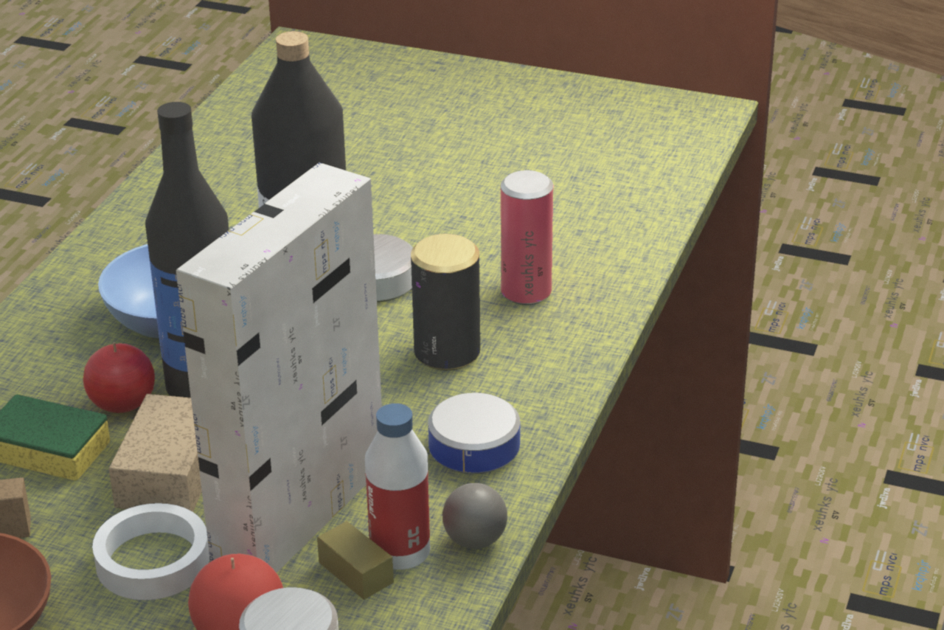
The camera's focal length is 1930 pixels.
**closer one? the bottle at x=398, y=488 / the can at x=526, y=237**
The bottle

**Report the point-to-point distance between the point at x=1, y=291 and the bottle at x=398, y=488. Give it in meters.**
2.00 m

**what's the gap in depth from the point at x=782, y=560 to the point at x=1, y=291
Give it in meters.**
0.61 m

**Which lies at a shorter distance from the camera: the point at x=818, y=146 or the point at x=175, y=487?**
The point at x=175, y=487

